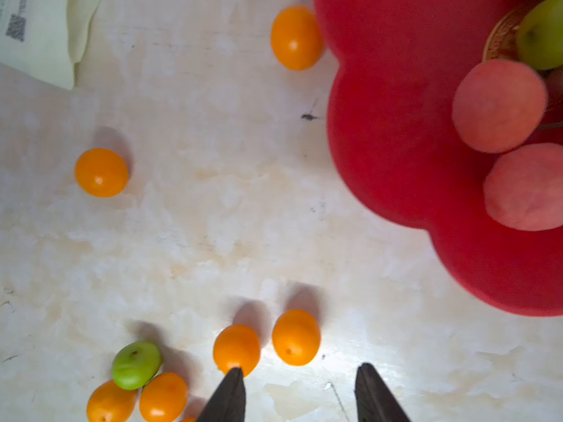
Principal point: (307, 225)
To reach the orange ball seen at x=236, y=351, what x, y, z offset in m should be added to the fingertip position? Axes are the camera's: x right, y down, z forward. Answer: (-0.041, 0.032, 0.094)
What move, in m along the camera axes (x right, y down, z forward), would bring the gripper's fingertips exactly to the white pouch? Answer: (-0.208, -0.189, 0.117)
